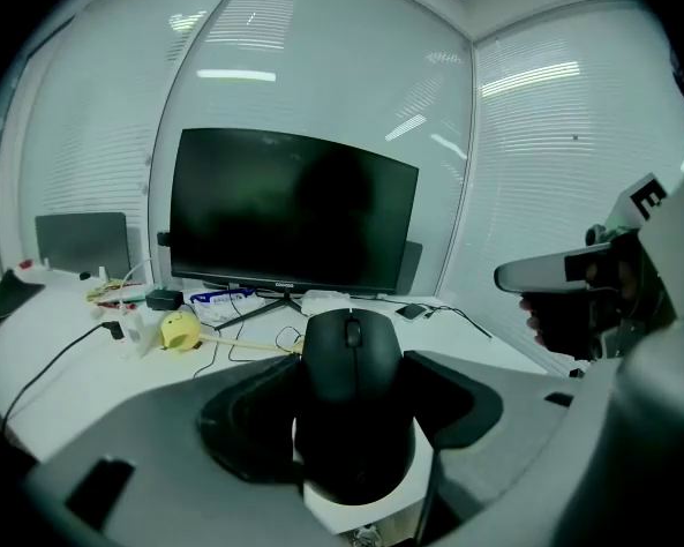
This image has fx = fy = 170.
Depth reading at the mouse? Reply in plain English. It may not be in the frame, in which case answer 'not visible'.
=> It's 9.6 cm away.
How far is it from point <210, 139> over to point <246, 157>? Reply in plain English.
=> Close to 10.6 cm.
